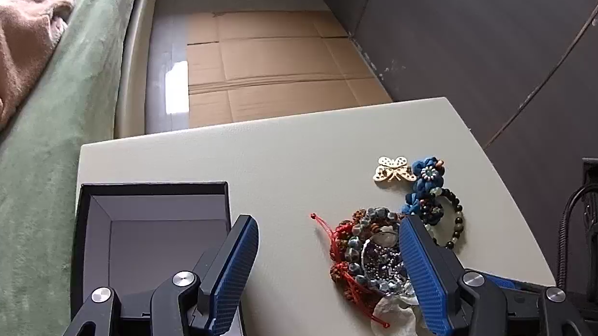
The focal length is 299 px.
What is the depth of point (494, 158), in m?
0.681
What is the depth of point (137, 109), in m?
0.553
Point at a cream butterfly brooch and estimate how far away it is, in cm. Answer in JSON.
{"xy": [392, 168], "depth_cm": 28.4}
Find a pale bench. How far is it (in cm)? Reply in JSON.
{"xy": [276, 155], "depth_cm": 26.6}
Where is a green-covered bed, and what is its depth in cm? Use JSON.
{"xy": [83, 39], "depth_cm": 29.8}
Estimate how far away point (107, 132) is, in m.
0.313
